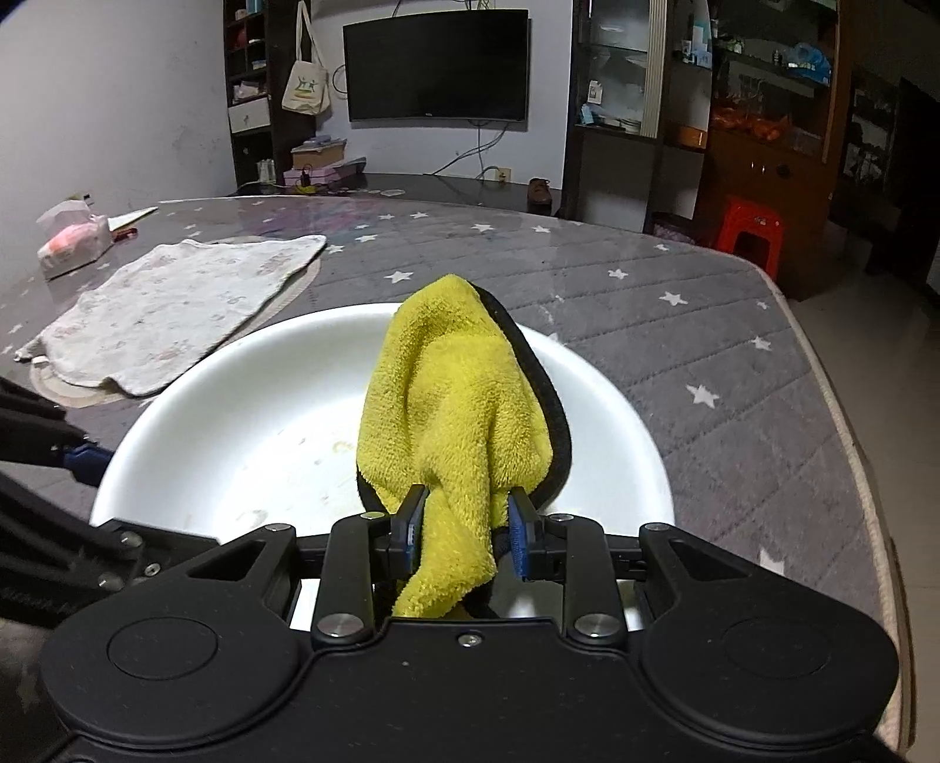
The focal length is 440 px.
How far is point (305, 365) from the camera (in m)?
0.222
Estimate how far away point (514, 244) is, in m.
0.431
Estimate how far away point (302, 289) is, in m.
0.351
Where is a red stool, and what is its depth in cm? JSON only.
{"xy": [745, 215], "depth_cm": 149.7}
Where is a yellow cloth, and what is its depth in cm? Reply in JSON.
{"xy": [452, 417], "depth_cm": 13.9}
